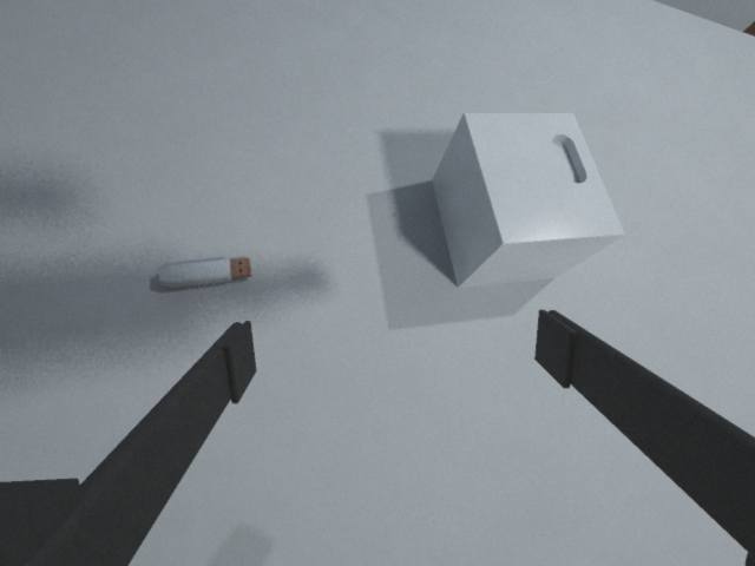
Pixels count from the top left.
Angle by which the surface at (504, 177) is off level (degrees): 0°
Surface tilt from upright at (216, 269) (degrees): 88°
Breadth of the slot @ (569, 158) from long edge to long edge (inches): 0.6 in
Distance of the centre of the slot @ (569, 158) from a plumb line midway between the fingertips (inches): 6.9 in
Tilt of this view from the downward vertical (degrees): 23°
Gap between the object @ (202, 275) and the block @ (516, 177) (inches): 5.4 in
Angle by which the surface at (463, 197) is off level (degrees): 90°
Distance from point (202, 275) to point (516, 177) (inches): 7.8 in
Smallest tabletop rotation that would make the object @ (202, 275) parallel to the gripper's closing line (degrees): 9°
